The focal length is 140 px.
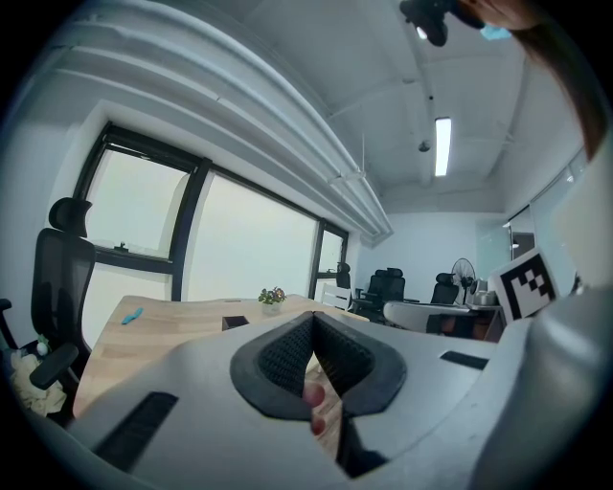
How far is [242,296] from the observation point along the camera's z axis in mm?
1340

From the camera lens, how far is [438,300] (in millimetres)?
1573

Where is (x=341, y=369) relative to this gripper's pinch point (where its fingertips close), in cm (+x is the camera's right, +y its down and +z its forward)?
(1.0, 2.1, -4.3)

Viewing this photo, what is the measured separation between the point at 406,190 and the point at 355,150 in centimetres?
189.3

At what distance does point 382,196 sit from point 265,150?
3.439 m

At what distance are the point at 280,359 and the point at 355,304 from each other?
1782mm

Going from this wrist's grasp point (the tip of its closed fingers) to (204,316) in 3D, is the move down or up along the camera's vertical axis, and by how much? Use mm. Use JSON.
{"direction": "down", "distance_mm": 326}

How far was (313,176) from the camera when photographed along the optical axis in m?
1.480

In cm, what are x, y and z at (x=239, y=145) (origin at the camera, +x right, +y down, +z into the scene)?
(-53.0, -73.8, 91.1)

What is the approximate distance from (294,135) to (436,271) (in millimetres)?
3578

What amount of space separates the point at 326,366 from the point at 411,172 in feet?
12.362

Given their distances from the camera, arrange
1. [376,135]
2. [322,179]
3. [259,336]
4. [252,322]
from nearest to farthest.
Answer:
[259,336] → [252,322] → [322,179] → [376,135]

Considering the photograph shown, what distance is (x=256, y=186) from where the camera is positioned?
134.3 cm

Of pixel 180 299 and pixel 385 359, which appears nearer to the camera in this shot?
pixel 385 359

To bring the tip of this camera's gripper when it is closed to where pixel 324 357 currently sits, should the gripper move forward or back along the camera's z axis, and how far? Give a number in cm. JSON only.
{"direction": "back", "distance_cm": 2.7}

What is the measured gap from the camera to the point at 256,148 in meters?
1.010

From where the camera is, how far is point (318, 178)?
1500 millimetres

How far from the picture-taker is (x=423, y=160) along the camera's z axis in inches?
83.29

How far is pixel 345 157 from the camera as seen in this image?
43.35 inches

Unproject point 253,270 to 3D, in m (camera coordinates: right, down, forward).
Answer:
(-0.588, 0.287, 1.432)

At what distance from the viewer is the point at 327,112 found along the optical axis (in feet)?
5.220

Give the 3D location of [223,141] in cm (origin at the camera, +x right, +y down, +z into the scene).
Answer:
(-61.3, -72.7, 81.1)

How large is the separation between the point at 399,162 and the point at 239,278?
11.139ft

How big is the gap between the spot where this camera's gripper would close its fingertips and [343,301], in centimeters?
162.7

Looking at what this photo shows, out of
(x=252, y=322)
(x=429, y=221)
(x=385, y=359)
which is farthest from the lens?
(x=429, y=221)

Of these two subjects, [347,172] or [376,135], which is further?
[376,135]
